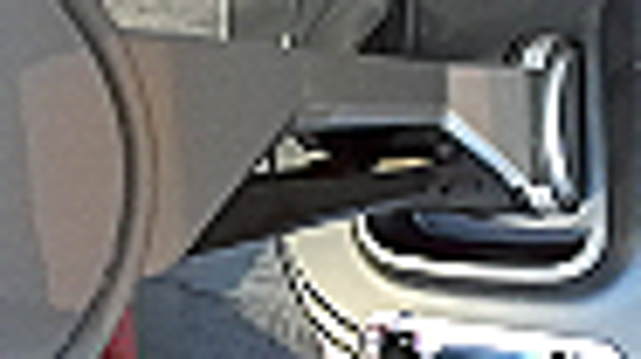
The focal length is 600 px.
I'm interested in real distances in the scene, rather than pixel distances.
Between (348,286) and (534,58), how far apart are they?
0.29 meters

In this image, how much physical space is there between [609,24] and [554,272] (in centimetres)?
18.5

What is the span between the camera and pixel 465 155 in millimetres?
350

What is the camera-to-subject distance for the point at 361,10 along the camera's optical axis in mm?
568

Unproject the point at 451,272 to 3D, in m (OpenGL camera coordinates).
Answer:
(0.105, -0.074, -0.471)

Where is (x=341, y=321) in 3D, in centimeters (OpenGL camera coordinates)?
(2.2, -13.6, -58.3)

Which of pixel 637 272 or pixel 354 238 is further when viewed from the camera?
pixel 354 238

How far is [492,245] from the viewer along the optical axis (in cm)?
50.7

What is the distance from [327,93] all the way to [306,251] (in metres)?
0.38

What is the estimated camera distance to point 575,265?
0.41 metres

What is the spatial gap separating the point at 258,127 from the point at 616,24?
320 millimetres

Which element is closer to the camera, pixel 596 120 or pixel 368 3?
pixel 596 120

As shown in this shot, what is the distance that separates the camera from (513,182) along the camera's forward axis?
14.36 inches

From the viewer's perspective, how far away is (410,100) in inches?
11.21

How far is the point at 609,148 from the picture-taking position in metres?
0.41

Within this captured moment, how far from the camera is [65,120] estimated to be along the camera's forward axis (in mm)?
148

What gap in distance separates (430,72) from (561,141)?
0.409ft

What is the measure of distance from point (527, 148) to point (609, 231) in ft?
0.36

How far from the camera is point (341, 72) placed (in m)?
0.25

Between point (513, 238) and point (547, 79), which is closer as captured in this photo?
point (547, 79)

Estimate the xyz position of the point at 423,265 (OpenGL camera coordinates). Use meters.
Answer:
(0.086, -0.071, -0.487)
